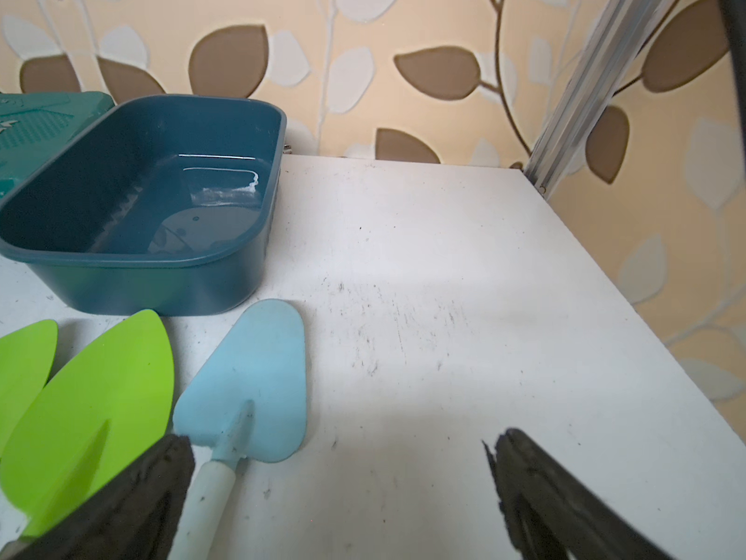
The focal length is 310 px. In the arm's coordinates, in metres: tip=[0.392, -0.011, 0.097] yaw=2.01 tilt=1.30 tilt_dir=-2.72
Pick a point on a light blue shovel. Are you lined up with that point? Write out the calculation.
Light blue shovel: at (249, 377)
Spot straight below the gripper: (324, 525)
Offset right in the image ≈ -0.049 m
Offset up in the image ≈ 0.066 m
Image right, in the arm's axes = (cos(yaw), sin(yaw)) = (cos(2.01), sin(2.01)) = (-0.425, 0.905)
Image up, in the arm's axes = (-sin(yaw), cos(yaw)) = (-0.905, -0.425)
Move = offset right * image right + offset up * image up = -0.049 * (-0.425, 0.905) + 0.066 * (-0.905, -0.425) = (-0.039, -0.072) m
Goal = tip + move = (0.392, -0.011) + (-0.039, -0.072) = (0.353, -0.083) m
Distance to move = sqrt((-0.039)^2 + (-0.072)^2) = 0.082 m
Lined up (within 0.02 m)? 0.082 >= 0.02, so no
